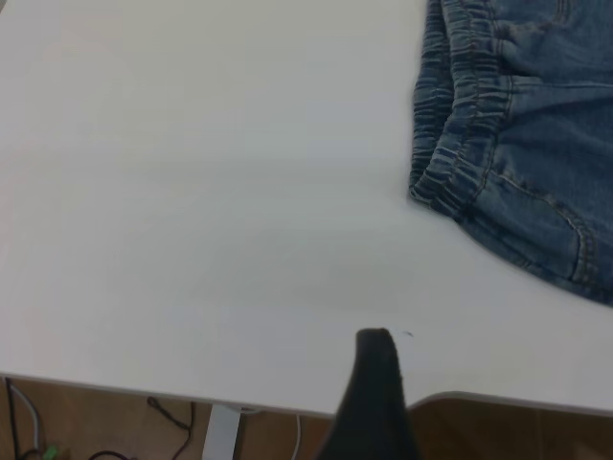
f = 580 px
Q: Can you tell how far the waistband at x=450, y=126 is from the camera?
A: 455 mm.
Q: How far off is point x=594, y=94 from whoever took this picture?
A: 475 mm.
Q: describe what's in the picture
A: A white tabletop seen from above with a blue denim garment at the upper right, a blurry dark shape at the bottom edge, and some cables on the brown floor below.
Q: Tell me if point x=84, y=103 is farther away than point x=303, y=349. Yes or no?
A: Yes.
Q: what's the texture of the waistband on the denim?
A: gathered, elastic-style ruching
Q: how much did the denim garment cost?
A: can't tell from the photo
